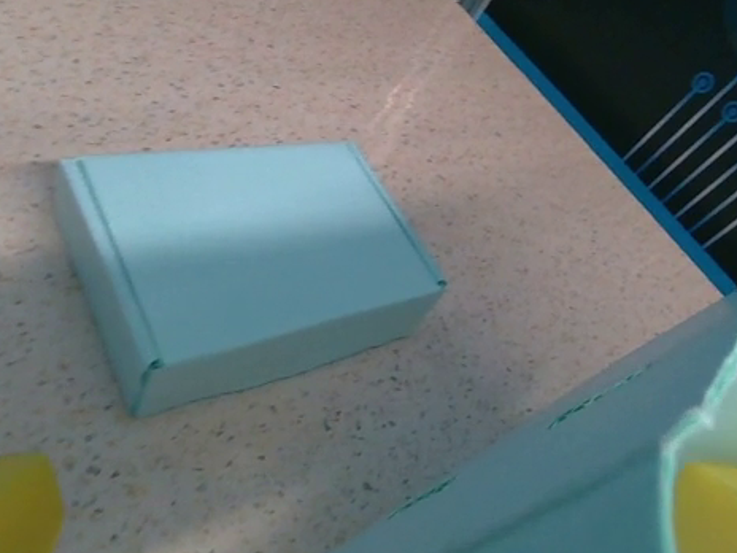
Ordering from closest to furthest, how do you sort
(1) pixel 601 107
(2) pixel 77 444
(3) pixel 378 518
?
(2) pixel 77 444, (3) pixel 378 518, (1) pixel 601 107

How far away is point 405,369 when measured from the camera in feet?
1.04

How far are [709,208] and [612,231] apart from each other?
0.423 ft

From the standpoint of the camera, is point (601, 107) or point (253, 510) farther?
point (601, 107)

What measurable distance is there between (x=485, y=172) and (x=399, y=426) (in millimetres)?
238

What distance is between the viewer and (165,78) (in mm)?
369

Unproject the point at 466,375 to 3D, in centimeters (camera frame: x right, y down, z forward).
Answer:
(5.2, 5.3, 33.4)

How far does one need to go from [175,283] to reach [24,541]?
0.16 metres

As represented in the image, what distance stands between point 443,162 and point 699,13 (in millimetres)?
284

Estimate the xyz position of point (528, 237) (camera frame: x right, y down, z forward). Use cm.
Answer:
(11.2, -2.7, 43.8)

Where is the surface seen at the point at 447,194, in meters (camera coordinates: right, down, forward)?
(0.054, -0.056, 0.425)

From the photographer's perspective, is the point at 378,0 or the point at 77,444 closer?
the point at 77,444

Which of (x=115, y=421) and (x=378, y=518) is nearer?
(x=115, y=421)

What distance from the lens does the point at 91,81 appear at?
1.113 feet

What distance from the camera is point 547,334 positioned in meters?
0.38

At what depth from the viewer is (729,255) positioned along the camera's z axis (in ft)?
1.82

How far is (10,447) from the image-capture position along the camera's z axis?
216 mm

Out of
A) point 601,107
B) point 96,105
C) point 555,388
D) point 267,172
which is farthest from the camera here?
point 601,107

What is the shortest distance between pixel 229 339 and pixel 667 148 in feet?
1.62

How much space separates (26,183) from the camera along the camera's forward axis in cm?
28.2

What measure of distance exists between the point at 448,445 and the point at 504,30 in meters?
0.52

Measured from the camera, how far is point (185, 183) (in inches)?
10.59

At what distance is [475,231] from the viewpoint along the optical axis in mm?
416
